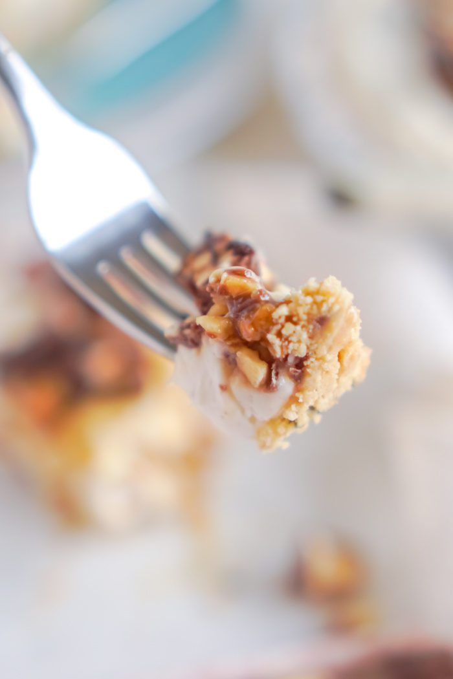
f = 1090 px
(1) I'd like the distance from the camera to the fork tine at pixel (121,311). In metres, please.
Solution: Roughly 0.22 m.
(2) I'd like the distance from the camera to the cheesecake bite. In metres, please.
Solution: Roughly 0.18 m.
(3) I'd like the distance from the camera to the toasted nut cluster at pixel (213,261). In metres, please.
Solution: Roughly 0.21 m.
(4) I'd like the distance from the camera to the nut piece at pixel (252,366). In metres, please.
Solution: Roughly 0.18 m.
(5) I'd like the distance from the camera to the white cheesecake filling at pixel (226,388). In metres, please.
Solution: Roughly 0.19 m.
(6) In this image, is the cheesecake bite narrower than 0.02 m? Reply YES or NO.
Solution: NO.
